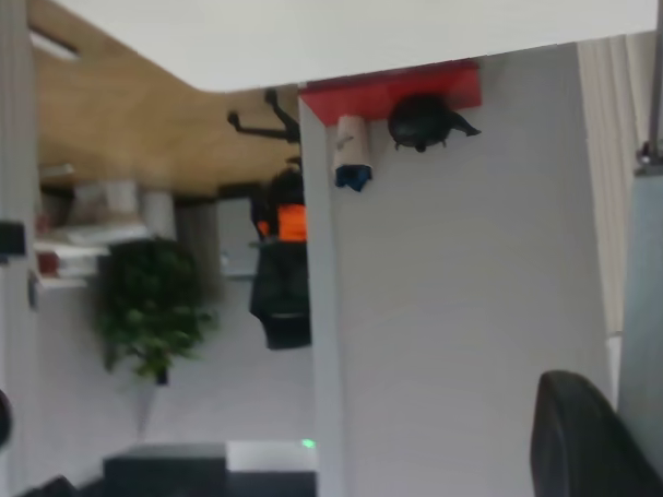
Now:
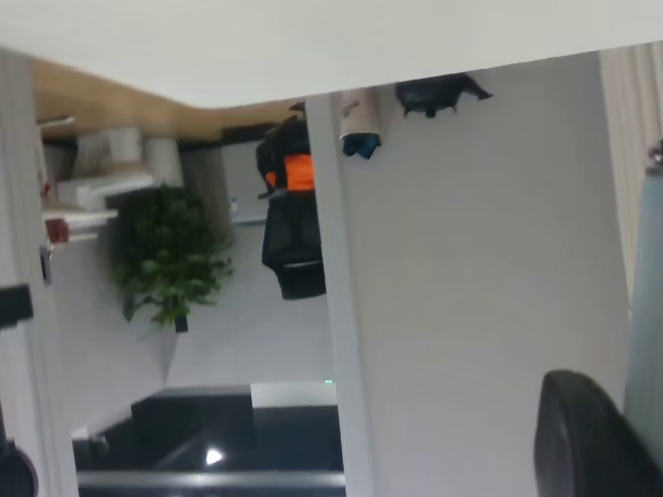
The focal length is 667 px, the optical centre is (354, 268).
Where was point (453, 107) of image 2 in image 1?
[443, 142]
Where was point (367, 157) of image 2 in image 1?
[358, 190]
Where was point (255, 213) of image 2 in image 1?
[244, 267]
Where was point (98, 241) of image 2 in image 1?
[86, 291]
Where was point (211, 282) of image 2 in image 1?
[195, 334]
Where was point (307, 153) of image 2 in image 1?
[300, 201]
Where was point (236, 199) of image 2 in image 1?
[227, 253]
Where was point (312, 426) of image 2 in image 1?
[290, 489]
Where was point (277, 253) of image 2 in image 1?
[265, 303]
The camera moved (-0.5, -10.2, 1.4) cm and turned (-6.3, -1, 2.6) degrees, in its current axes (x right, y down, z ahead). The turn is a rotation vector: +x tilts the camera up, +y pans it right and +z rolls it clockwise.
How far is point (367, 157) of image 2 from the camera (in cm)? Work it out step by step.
Same point in image 1: (358, 190)
Lens distortion: small
Corrected for the turn = (358, 190) rotated by (6.3, 1, -2.6) degrees = (365, 114)
Shift in y = 114 - 157 = -43 px
Pixels from centre = 114 - 268 = -154 px
Depth = (focal length · move down - pixels from centre · move ahead) / shift = (667 · (-10.2) - (-154) · 1.4) / (-43) = (-6803.4 - (-215.6)) / (-43) = -6587.8 / (-43) = 153.2 cm
